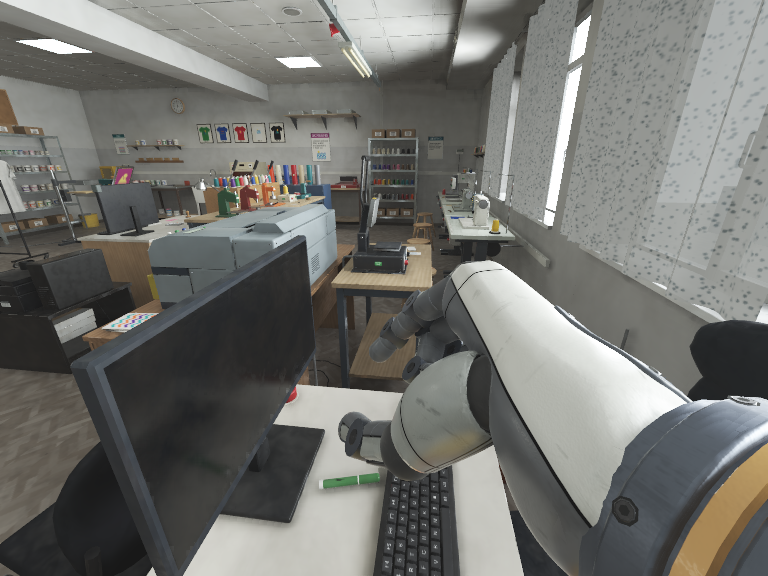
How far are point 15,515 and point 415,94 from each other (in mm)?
7327

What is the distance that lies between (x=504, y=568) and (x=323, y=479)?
1.177 ft

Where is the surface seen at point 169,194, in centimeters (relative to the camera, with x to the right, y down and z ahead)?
(-518.3, -225.9, 789.7)

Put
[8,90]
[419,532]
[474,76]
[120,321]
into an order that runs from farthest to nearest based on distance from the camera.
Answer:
[8,90]
[474,76]
[120,321]
[419,532]

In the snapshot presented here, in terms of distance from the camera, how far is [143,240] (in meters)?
2.77

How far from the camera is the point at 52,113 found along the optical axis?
268.27 inches

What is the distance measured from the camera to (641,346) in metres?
1.44

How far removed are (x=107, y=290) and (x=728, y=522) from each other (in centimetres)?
326.9

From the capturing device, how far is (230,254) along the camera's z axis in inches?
52.13

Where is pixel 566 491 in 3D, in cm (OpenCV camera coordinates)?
(3.5, 3.9, 6.2)

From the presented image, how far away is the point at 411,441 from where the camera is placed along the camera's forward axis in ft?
0.35

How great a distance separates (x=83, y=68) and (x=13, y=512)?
720.6cm

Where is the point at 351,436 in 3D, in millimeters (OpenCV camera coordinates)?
(-15, 69, 151)

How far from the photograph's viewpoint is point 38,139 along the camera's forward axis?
6591 millimetres

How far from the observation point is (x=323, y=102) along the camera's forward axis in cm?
674.0

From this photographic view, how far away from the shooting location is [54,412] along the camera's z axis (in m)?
1.92

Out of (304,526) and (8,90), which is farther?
(8,90)

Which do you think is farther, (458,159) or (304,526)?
(458,159)

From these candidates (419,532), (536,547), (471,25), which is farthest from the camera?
(471,25)

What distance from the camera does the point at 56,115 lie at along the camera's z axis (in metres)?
6.89

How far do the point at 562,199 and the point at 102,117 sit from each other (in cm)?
977.7

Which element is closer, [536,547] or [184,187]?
[536,547]

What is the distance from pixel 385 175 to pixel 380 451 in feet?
24.31
